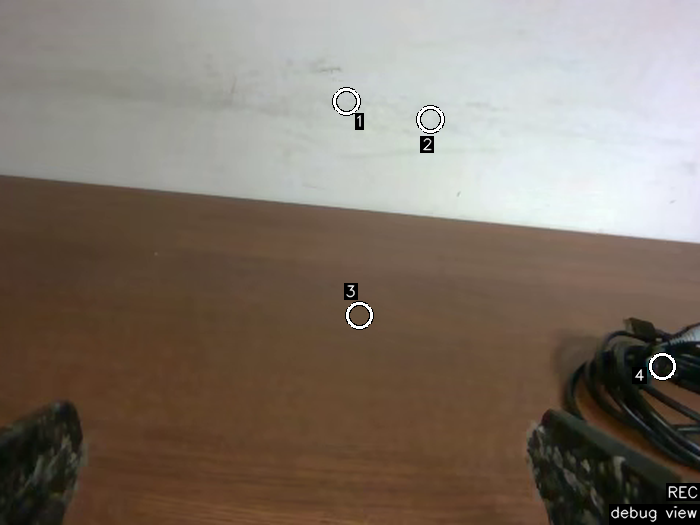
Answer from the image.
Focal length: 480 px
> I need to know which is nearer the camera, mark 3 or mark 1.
Mark 3
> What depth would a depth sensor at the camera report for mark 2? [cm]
57.8 cm
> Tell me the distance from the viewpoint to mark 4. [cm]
38.8 cm
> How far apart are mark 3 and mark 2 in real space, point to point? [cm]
28.2 cm
